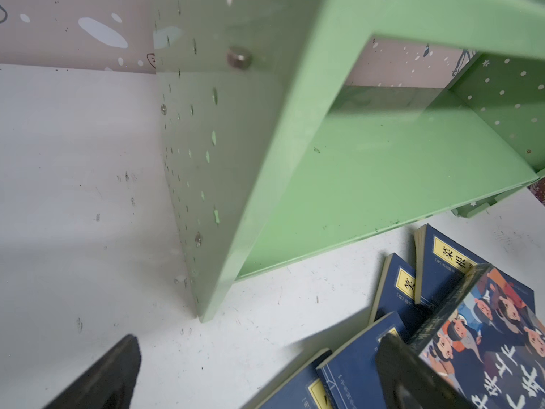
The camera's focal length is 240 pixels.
Say whether the yellow label seen at (443, 250) is less than 0.8 meters from the pincer tips. yes
I need to center on the cover seen at (346, 371). Shift left or right? Reply in plain English. The cover seen at (346, 371) lies to the gripper's right.
Forward gap along the gripper's axis between gripper tips and the cover seen at (346, 371), in m? Reply in plain English. Moving straight along its axis, the tool tip reaches the level of the cover seen at (346, 371) after 0.084 meters.
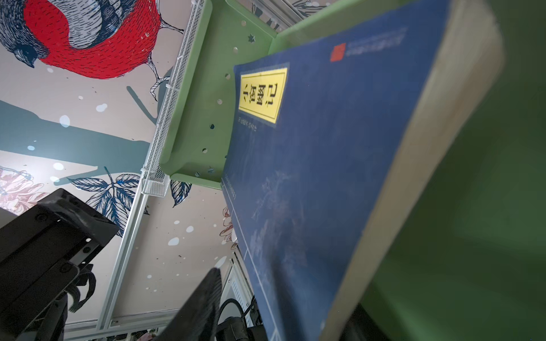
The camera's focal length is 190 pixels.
Say whether the cartoon book seen at (355, 107) is less than 0.1 meters from the pincer tips. yes
Forward gap along the gripper's axis between gripper tips and the yellow label seen at (262, 85), in m? Reply in plain English. Moving straight along its axis, the tool tip reaches the level of the yellow label seen at (262, 85) after 0.106 meters.
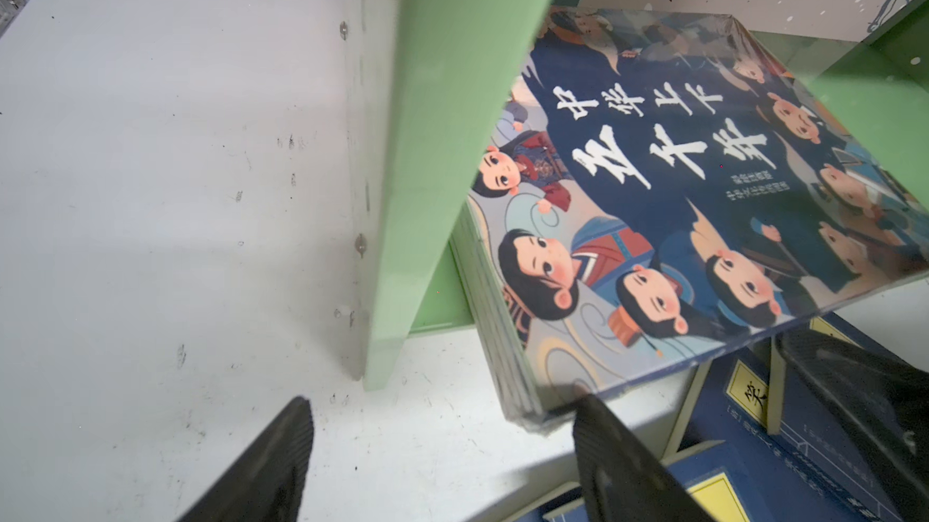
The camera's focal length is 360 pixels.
Say whether the cover seen at (681, 212) is less than 0.23 meters from the pincer tips. yes
Forward gap along the gripper's axis between gripper tips and the yellow label seen at (713, 494), in m? Reply in plain English. Moving straight along its axis, the tool tip reaches the level of the yellow label seen at (713, 494) after 0.051 meters.
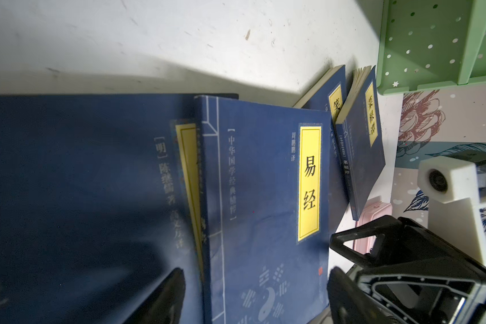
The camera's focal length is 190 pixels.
Say whether the cover seen at (265, 173) is less than 0.04 meters from the pincer tips. no
Forward gap along the gripper's axis between gripper tips and the yellow label seen at (310, 133), in m? Reply in plain English. Moving straight along its axis, the tool tip reaches the level of the yellow label seen at (310, 133) after 0.095 meters.
